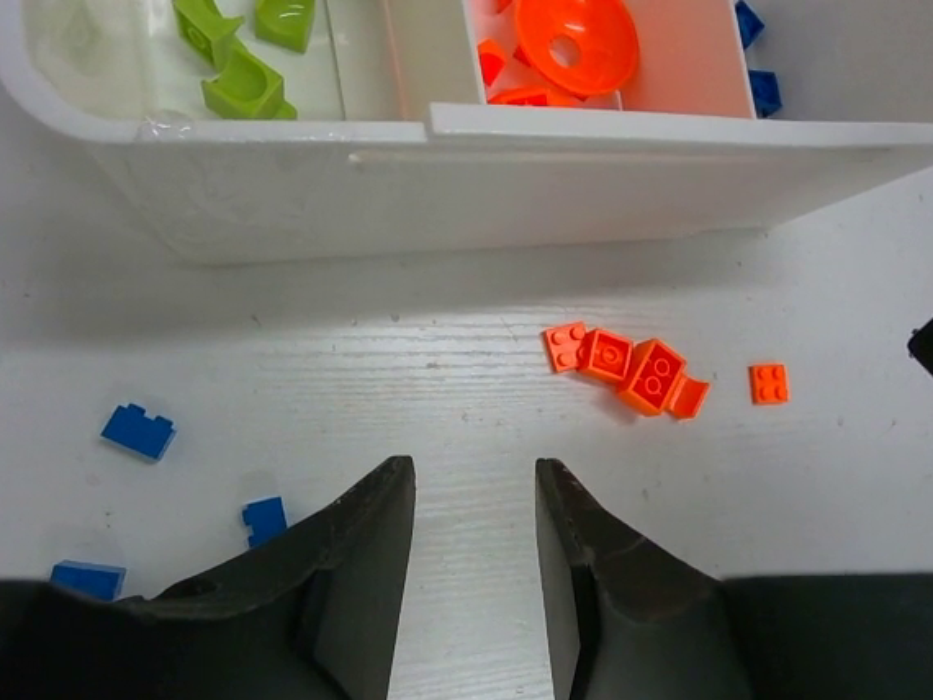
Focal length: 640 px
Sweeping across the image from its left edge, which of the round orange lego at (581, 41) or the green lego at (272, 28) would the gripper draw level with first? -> the green lego
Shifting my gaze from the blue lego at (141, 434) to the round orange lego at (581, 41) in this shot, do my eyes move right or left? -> right
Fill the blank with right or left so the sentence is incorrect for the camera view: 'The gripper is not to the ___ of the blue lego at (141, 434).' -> right
